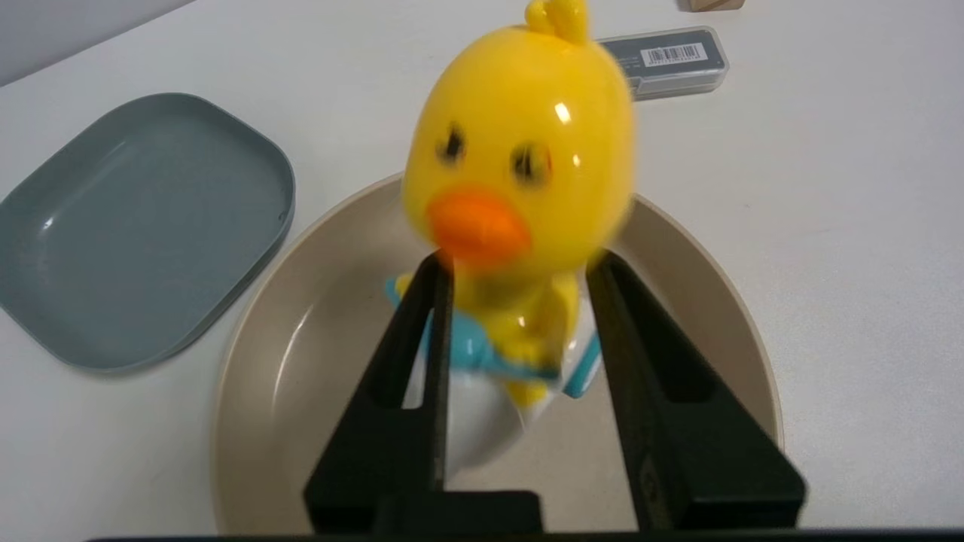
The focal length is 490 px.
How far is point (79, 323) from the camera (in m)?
0.241
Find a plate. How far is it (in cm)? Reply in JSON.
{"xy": [145, 220], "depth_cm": 26.1}
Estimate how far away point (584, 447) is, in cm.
20.1
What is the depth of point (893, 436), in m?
0.198
